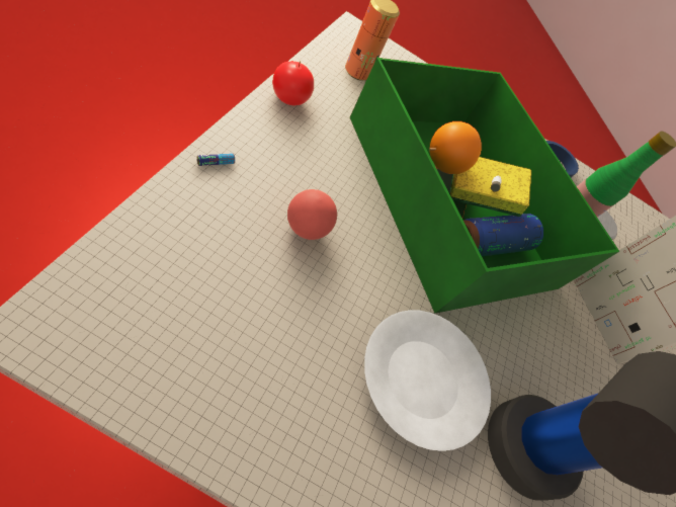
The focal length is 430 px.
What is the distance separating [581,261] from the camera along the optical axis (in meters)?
0.605

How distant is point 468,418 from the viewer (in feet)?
1.706

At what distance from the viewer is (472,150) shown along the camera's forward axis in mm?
606

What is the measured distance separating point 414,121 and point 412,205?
0.877ft

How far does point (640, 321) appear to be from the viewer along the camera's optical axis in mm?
639

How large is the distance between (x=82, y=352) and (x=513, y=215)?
591 millimetres

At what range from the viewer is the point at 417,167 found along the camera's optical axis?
0.609 metres

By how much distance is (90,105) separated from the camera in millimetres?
1755

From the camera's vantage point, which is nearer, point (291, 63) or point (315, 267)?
point (315, 267)

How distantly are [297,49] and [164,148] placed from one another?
1079 mm

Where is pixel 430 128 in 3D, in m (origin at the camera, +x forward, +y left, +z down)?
(0.830, -0.176, -0.238)

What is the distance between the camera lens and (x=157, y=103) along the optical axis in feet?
6.164

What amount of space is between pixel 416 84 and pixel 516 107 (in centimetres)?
18.1

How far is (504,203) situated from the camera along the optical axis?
646 millimetres

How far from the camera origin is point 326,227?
55.9cm

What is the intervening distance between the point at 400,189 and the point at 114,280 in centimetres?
40.0

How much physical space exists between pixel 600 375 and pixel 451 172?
381 mm

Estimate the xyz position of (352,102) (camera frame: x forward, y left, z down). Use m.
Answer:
(0.794, -0.027, -0.273)

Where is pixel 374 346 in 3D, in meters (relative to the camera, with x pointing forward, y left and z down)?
(0.526, -0.045, 0.114)
